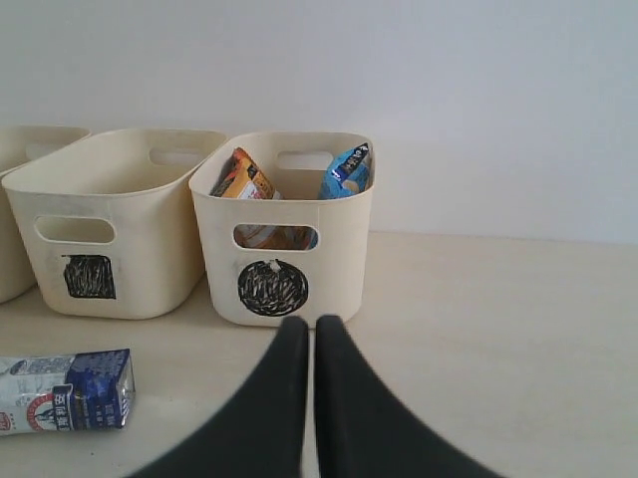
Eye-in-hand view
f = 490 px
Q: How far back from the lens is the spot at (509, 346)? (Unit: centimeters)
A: 46.2 cm
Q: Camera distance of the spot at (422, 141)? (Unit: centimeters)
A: 63.6 cm
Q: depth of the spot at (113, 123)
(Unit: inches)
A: 27.3 in
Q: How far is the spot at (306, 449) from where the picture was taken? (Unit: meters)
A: 0.106 m
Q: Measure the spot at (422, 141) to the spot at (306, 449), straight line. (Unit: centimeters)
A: 56.7 cm
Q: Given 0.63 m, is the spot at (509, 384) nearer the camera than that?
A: yep
